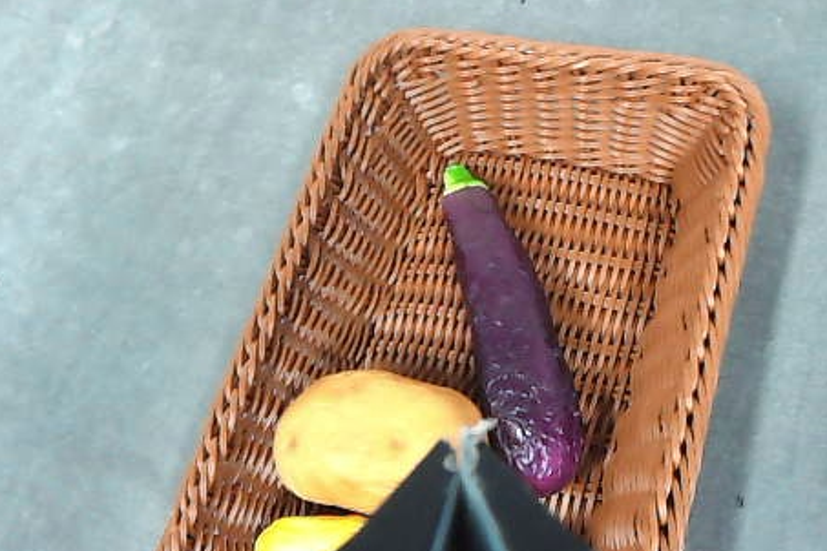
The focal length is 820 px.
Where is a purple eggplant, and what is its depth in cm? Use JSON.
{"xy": [526, 387], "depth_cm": 33.3}
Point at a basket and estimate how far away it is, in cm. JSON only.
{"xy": [621, 159], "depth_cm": 39.9}
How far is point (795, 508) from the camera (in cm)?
34.8
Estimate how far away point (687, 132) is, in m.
0.373
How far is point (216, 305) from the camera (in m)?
0.433
